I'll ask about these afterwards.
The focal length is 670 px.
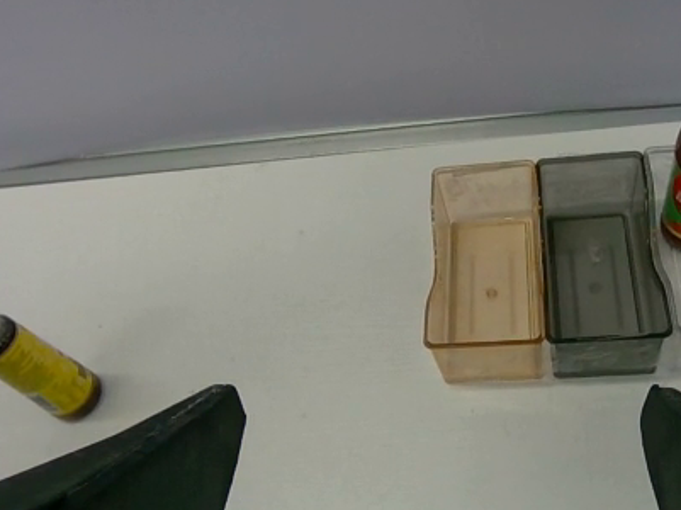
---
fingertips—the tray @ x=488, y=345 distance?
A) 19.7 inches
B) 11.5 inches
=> B
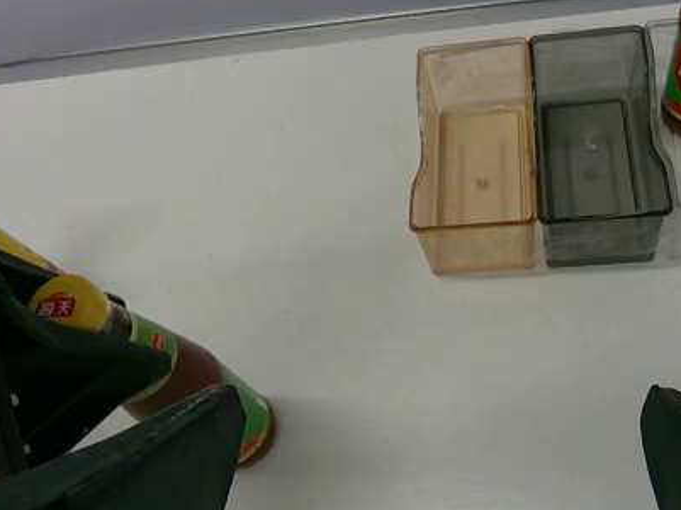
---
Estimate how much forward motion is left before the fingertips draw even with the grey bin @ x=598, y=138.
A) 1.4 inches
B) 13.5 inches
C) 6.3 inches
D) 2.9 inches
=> B
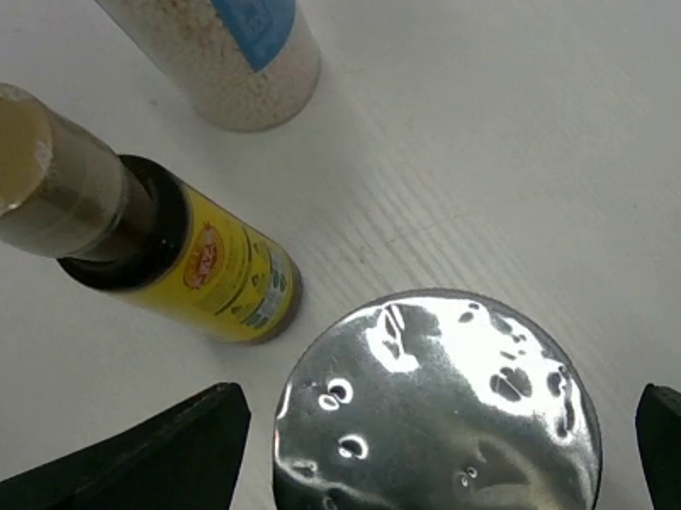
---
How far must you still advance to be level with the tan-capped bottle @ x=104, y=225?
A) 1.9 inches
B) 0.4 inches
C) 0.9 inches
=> C
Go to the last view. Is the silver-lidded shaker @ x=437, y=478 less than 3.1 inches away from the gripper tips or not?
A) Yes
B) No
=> A
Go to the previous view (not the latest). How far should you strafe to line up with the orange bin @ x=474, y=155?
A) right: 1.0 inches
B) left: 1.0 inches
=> A
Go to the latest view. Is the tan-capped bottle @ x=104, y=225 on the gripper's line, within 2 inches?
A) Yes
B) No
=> B
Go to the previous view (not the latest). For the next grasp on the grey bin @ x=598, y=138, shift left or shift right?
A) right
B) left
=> A
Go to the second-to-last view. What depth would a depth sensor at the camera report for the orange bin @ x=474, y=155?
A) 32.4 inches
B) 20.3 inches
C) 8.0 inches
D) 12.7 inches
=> B
